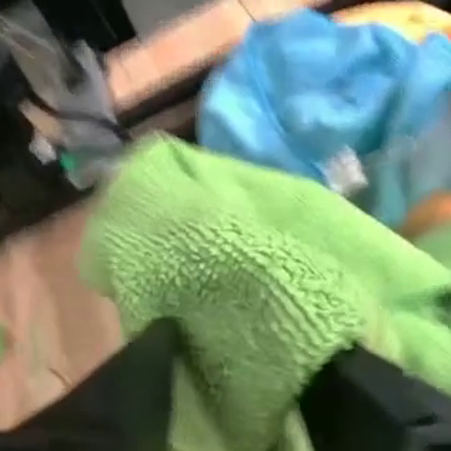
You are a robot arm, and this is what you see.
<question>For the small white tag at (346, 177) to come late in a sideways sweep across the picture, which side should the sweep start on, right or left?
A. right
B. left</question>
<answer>B</answer>
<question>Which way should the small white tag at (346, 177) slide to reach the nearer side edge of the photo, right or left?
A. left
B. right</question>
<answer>B</answer>
